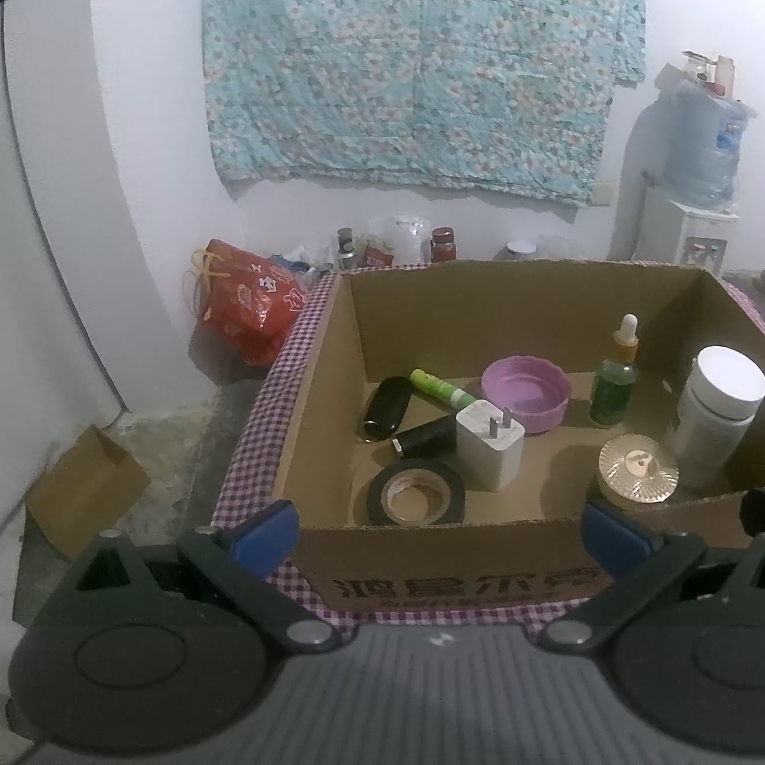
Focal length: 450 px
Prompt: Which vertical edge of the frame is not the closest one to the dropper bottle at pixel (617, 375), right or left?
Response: left

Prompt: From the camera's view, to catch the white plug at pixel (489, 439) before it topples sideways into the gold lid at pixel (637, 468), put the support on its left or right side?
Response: right

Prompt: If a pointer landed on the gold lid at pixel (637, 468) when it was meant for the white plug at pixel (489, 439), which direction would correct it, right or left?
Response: left

